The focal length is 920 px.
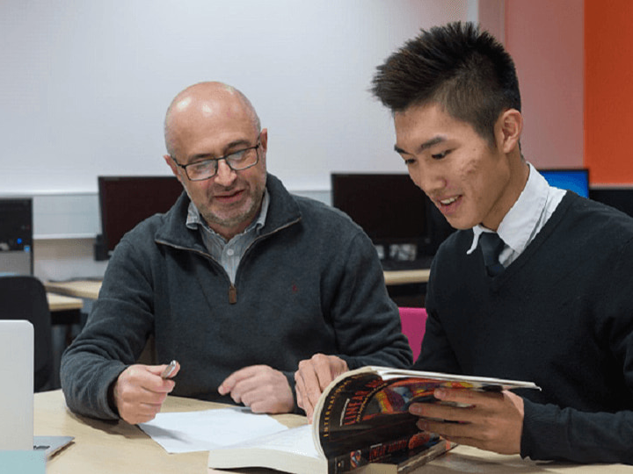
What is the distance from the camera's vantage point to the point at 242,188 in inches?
75.5

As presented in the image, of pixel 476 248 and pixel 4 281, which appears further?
pixel 4 281

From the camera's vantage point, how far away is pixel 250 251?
1951 millimetres

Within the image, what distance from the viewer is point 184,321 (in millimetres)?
1942

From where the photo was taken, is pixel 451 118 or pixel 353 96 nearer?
pixel 451 118

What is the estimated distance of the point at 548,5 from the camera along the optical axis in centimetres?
574

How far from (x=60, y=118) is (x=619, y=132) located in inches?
133

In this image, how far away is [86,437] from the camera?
1489 millimetres

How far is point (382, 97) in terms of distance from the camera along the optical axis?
4.69 ft

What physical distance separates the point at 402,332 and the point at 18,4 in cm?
303

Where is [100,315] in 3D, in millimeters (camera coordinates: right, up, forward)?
(-441, -161, 1876)

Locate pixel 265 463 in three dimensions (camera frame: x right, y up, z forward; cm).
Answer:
(-7, -30, 120)

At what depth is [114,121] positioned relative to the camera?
4.49 m

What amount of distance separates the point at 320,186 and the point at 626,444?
3975mm

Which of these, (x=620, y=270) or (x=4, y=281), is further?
(x=4, y=281)

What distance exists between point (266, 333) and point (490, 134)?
710 mm

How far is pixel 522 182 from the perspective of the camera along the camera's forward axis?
1494 millimetres

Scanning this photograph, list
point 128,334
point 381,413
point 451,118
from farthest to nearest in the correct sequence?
point 128,334 > point 451,118 > point 381,413

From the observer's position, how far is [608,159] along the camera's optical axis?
5.77 m

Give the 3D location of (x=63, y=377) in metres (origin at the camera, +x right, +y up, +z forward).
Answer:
(-0.47, -0.26, 1.70)

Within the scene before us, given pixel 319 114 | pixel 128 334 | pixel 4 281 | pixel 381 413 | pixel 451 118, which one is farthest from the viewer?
pixel 319 114

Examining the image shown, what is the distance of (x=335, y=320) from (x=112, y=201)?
8.37 ft

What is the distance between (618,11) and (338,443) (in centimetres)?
511
